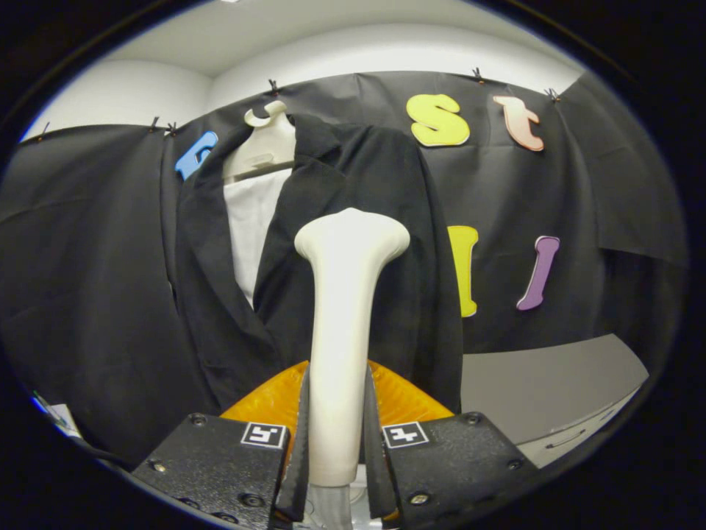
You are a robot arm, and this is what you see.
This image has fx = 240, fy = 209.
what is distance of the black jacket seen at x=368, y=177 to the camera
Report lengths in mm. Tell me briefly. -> Estimated at 243 millimetres.
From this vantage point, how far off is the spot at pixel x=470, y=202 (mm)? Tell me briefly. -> Looks like 601 millimetres.
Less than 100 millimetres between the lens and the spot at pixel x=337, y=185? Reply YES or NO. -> NO
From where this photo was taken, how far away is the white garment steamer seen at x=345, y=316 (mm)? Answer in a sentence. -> The white garment steamer seen at x=345, y=316 sits about 125 millimetres away.
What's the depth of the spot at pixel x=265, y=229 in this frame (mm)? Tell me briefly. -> 265 millimetres from the camera.
